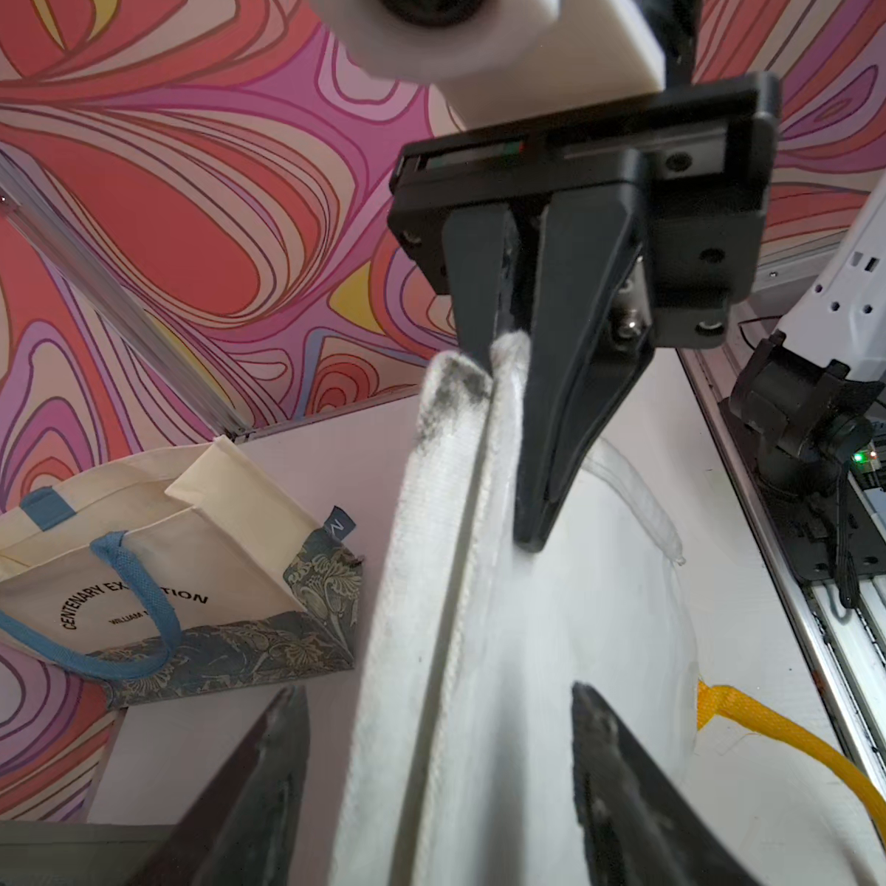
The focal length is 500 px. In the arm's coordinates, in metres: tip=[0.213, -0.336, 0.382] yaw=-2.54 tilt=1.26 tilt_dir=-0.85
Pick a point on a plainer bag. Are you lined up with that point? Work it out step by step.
Plainer bag: at (157, 574)
Going straight down, the gripper lands at: (434, 715)
Gap right in the image ≈ -0.324 m
Gap up in the image ≈ 0.189 m
Image right, in the arm's axes = (cos(yaw), sin(yaw)) = (cos(-2.54), sin(-2.54)) = (-0.824, -0.566)
Image up, in the arm's axes = (-sin(yaw), cos(yaw)) = (0.566, -0.824)
Move = gap right × image right + gap up × image up = -0.324 × (-0.824, -0.566) + 0.189 × (0.566, -0.824) = (0.374, 0.028) m
Target = tip + move = (0.213, -0.336) + (0.374, 0.028) = (0.587, -0.308) m
Distance to move = √(0.374² + 0.028²) = 0.375 m
Lined up (within 0.02 m)? 0.375 ≥ 0.02, so no
